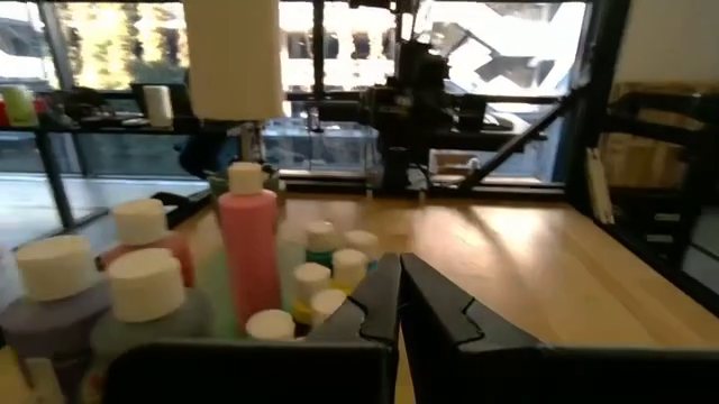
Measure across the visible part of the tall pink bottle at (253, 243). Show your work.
Physical span ≈ 4.3 cm
Edge pixels: (226, 246), (275, 242)
Apparent span = √((275 - 226)² + (246 - 242)²) = 49 px
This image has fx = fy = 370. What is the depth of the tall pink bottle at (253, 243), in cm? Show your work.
Depth = focal length · physical span / apparent span = 370 · 4.3 / 49 = 32.5 cm
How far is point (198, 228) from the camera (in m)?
0.59
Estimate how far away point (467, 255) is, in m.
0.52
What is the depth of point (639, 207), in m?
0.72
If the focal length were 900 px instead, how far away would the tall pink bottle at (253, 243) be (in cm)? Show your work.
Depth = focal length · physical span / apparent span = 900 · 4.3 / 49 = 79.0 cm
